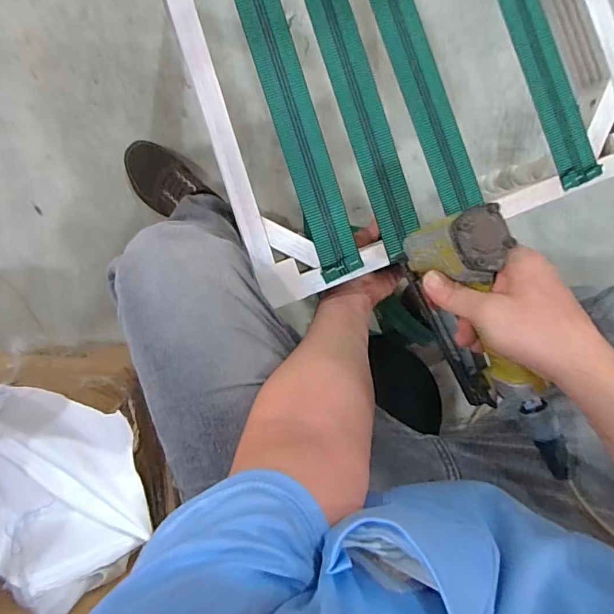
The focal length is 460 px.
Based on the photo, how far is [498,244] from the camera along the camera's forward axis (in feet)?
1.201

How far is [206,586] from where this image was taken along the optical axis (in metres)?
0.209

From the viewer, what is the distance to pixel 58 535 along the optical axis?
28.44 inches

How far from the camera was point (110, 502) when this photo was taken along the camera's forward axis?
710 millimetres

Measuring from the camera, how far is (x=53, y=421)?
2.278ft

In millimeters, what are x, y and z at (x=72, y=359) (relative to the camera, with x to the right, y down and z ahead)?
(-341, 75, 634)

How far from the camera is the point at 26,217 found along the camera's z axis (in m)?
0.817

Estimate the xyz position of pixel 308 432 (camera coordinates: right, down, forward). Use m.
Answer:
(-0.001, 0.096, 0.353)

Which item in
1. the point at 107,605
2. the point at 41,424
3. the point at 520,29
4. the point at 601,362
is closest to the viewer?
the point at 107,605

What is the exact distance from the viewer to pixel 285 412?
370mm

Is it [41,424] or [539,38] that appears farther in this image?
[41,424]

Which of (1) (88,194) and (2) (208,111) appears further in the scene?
(1) (88,194)

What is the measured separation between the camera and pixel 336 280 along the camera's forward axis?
0.503 m

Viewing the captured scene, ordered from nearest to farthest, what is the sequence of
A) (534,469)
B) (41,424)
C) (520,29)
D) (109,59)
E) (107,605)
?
(107,605), (534,469), (520,29), (41,424), (109,59)

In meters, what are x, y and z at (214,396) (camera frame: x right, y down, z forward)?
(-0.082, 0.077, 0.390)

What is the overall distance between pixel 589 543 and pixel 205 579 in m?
0.304

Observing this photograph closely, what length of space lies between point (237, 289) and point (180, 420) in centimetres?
12.7

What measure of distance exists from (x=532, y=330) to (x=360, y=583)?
0.213 meters

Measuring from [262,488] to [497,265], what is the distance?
24.4 centimetres

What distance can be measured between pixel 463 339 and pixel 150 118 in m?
0.721

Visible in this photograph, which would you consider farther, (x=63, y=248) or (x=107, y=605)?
(x=63, y=248)

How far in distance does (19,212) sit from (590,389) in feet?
2.980

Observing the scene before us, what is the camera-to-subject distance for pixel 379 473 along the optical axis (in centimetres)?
44.8
